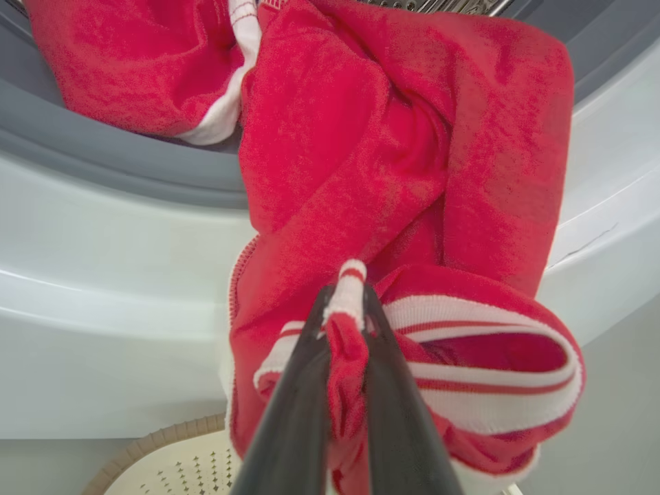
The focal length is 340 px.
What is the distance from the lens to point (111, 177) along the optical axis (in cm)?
14.3

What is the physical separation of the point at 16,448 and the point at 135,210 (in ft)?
1.101

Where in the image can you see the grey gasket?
(77, 165)

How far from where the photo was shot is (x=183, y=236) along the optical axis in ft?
0.507

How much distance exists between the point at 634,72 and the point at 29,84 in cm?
25.4

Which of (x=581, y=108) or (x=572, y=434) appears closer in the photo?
(x=581, y=108)

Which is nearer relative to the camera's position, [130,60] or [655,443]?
[130,60]

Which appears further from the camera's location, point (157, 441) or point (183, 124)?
point (157, 441)

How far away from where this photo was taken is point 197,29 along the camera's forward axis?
0.148 meters

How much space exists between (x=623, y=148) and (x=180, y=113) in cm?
19.3

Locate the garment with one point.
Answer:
[388,171]

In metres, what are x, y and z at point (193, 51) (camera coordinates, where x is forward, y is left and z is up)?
(0.152, 0.062, 0.090)

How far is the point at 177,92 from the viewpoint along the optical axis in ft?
0.514

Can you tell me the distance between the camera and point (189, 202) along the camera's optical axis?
149 mm

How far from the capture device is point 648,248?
0.505 feet

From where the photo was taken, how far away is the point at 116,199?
140mm

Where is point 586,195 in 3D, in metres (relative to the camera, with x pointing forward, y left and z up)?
(0.143, -0.115, 0.023)

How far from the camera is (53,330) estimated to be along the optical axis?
0.173m

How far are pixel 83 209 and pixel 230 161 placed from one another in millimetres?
64
